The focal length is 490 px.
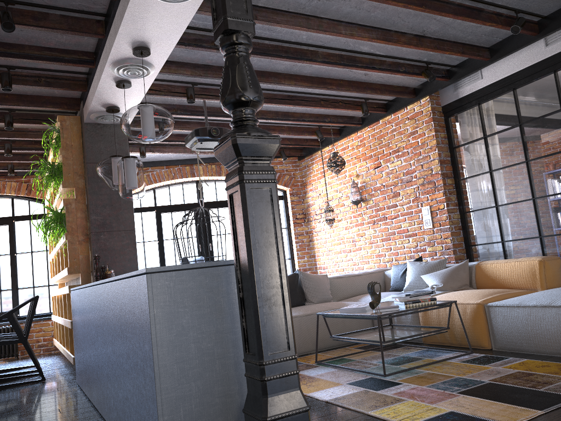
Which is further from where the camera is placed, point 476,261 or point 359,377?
point 476,261

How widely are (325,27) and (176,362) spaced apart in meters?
2.96

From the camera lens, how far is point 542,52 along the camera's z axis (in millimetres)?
4562

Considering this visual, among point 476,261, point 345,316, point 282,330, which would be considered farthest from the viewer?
point 476,261

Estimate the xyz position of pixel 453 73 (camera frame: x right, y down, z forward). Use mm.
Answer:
(1857, -1497, 5202)

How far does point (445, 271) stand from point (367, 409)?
2.56m

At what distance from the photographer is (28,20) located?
3.30 metres

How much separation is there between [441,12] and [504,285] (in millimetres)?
2427

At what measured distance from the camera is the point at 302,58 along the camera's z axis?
4.34 metres

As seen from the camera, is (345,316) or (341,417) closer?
(341,417)

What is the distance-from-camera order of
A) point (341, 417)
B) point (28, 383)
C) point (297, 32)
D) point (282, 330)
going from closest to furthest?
point (282, 330), point (341, 417), point (297, 32), point (28, 383)

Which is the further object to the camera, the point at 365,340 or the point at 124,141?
the point at 124,141

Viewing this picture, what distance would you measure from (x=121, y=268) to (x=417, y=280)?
9.74ft

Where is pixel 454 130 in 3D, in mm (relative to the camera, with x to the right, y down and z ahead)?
(1984, -945, 5541)

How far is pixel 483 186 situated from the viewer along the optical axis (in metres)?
5.23

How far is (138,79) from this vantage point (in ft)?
12.7

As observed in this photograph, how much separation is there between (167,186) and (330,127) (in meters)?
2.82

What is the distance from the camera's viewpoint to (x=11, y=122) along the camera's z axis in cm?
494

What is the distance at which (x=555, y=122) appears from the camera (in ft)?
14.8

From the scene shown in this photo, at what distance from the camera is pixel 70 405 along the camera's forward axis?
3468 mm

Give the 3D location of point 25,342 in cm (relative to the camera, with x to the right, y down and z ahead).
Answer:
(-242, 123, 462)

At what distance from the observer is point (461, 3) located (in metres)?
3.89

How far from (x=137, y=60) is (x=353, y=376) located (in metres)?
2.72
